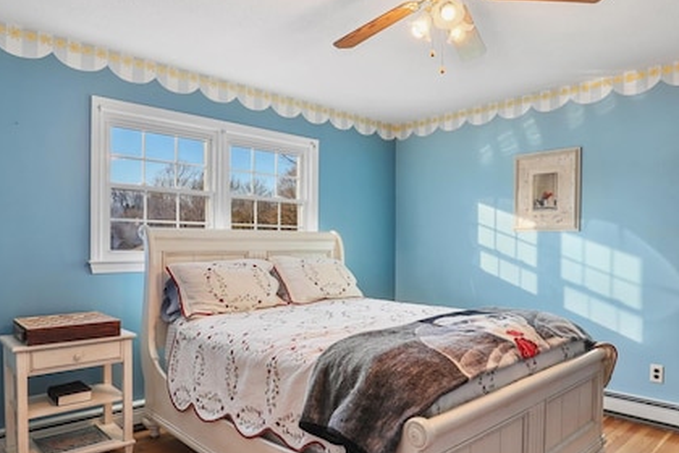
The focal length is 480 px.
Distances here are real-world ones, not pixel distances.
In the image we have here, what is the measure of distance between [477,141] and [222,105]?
7.03 feet

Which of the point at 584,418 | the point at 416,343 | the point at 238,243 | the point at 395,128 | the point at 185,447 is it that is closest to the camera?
the point at 416,343

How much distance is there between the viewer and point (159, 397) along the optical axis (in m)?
2.85

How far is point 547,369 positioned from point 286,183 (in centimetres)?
264

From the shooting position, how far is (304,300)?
124 inches

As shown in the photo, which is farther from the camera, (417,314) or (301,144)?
(301,144)

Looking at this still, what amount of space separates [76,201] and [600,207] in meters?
3.50

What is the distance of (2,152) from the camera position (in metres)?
2.70

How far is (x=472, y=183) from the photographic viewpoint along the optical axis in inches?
165

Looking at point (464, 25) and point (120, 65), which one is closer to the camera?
point (464, 25)

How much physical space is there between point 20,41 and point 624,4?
10.5 feet

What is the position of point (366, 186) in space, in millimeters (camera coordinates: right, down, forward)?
(264, -372, 4608)

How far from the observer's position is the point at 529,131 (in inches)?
150

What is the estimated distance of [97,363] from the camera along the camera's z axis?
8.35 feet

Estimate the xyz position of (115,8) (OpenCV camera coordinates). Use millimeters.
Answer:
(-1126, -1094, 2514)

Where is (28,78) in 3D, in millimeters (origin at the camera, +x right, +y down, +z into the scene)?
(-1744, -825, 2796)

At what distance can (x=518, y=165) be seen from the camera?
386 cm

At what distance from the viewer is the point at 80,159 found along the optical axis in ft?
9.72

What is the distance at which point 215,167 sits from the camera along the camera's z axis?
3.56 m

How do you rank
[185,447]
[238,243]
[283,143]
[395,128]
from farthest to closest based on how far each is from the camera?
[395,128] > [283,143] > [238,243] > [185,447]

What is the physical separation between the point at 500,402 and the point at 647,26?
2.22 metres

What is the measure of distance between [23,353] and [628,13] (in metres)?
3.42

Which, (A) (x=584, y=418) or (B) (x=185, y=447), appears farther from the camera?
(B) (x=185, y=447)
